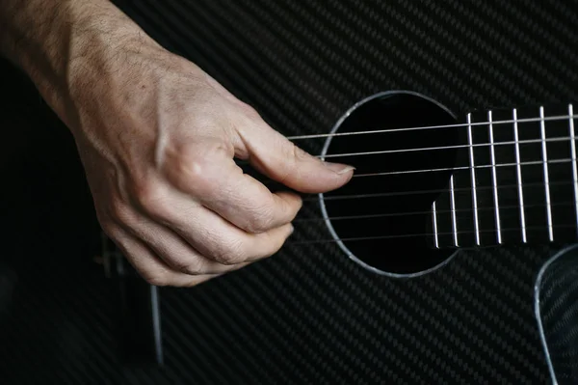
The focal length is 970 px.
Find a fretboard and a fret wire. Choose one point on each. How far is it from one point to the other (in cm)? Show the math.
Fretboard: pixel (512, 181), depth ~ 40.4 cm
Fret wire: pixel (519, 177), depth ~ 40.2 cm
Gap across the image ~ 0.3 cm
Depth gap = 40.4 - 40.2 = 0.2 cm
Straight-line distance = sqrt(gap across the image**2 + depth gap**2) = sqrt(0.3**2 + 0.2**2) = 0.4 cm
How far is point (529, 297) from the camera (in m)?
0.413
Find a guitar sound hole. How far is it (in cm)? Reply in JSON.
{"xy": [389, 198], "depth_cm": 43.9}
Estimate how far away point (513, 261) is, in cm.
41.4
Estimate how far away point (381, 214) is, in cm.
43.8
